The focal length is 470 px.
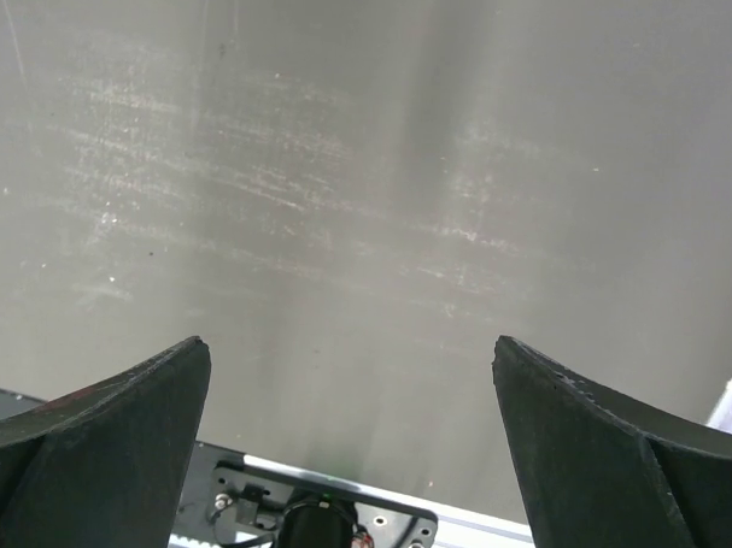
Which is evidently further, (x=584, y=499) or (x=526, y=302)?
(x=526, y=302)

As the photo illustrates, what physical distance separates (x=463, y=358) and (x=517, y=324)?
46 mm

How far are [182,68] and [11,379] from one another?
30.8 centimetres

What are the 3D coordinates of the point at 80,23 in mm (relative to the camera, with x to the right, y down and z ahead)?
(-178, -156, 293)

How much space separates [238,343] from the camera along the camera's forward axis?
1.190 ft

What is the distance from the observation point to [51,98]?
12.23 inches

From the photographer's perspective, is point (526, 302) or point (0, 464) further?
point (526, 302)

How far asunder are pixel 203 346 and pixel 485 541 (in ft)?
1.23

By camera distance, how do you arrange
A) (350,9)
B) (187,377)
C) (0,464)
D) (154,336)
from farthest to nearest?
(154,336)
(350,9)
(187,377)
(0,464)

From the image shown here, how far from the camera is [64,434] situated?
0.07 metres

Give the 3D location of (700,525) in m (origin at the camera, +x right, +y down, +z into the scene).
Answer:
(0.044, 0.033, 0.061)

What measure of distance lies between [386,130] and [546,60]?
0.332ft

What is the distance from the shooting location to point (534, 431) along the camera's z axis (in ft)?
0.38

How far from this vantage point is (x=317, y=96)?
29.5 centimetres

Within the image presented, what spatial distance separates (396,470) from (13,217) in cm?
35.5

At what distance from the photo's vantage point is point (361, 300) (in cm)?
34.0

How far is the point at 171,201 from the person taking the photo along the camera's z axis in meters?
0.33

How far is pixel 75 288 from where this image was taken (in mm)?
360

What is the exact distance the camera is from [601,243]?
309 millimetres

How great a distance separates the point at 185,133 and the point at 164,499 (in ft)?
0.84

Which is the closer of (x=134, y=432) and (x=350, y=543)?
(x=134, y=432)

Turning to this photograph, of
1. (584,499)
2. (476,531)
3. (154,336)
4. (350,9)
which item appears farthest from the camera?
(476,531)

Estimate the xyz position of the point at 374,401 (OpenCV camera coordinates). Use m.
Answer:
(0.007, 0.100, 0.369)
